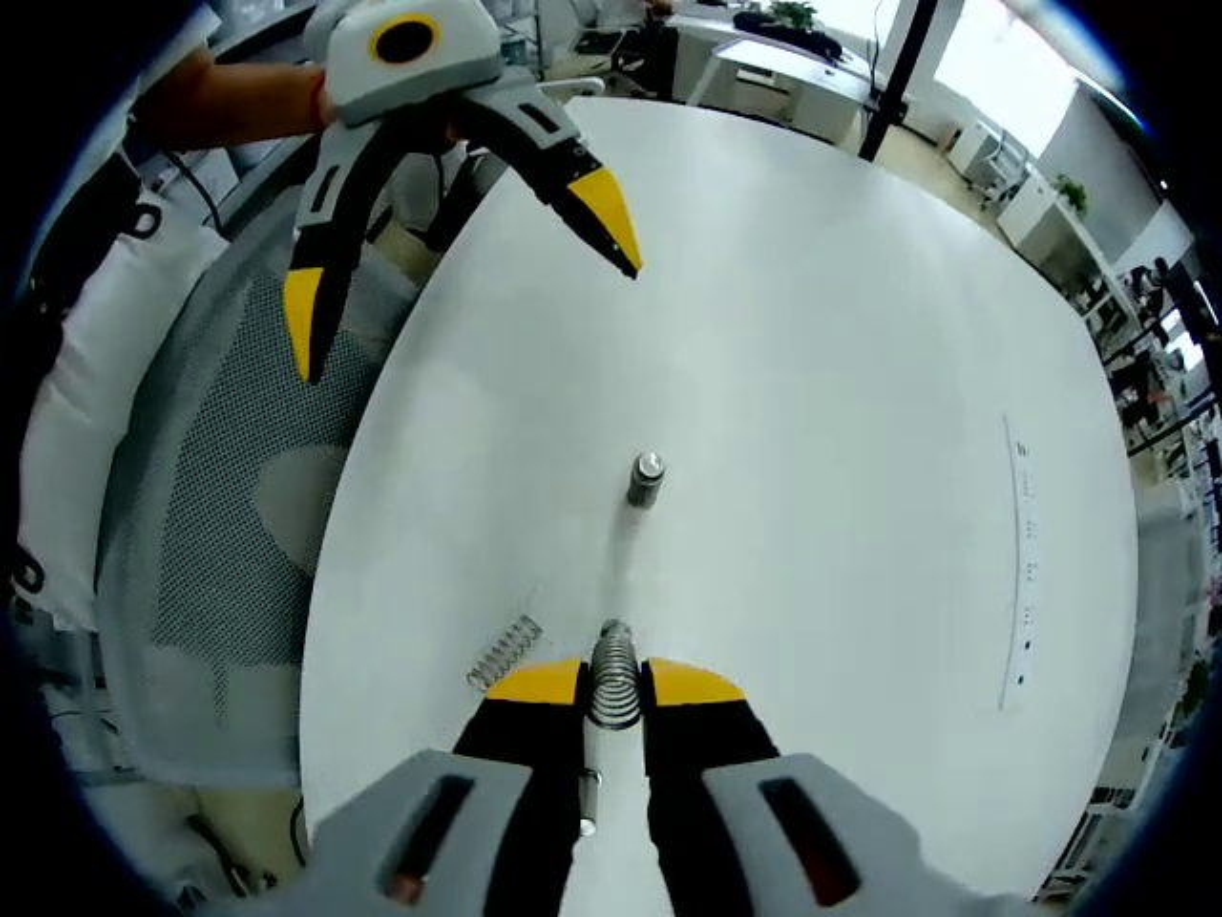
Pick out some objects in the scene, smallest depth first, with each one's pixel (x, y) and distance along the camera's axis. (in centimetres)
silver metal cylinder: [648, 469]; 18.2 cm
white desk: [835, 451]; 24.9 cm

